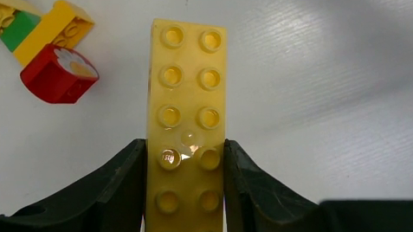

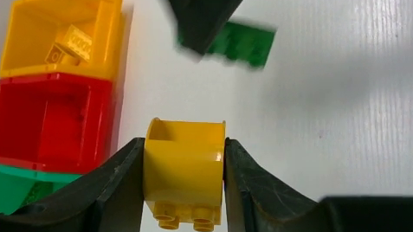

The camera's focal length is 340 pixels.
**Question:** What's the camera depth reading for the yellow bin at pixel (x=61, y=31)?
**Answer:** Approximately 554 mm.

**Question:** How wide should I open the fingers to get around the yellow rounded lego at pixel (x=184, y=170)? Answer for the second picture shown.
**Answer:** Approximately 31 mm.

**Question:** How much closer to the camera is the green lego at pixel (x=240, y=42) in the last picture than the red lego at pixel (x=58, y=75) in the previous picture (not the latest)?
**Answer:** 47 mm.

